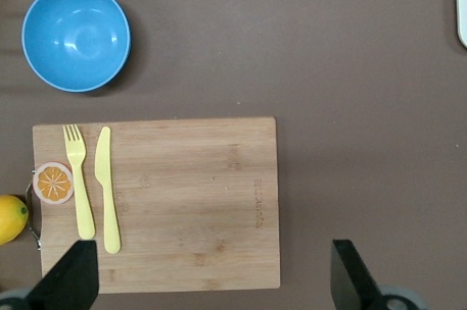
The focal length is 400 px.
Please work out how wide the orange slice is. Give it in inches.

2.2 inches.

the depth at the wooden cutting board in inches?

21.1 inches.

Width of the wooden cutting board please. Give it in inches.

9.9 inches.

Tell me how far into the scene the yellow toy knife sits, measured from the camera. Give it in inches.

20.9 inches.

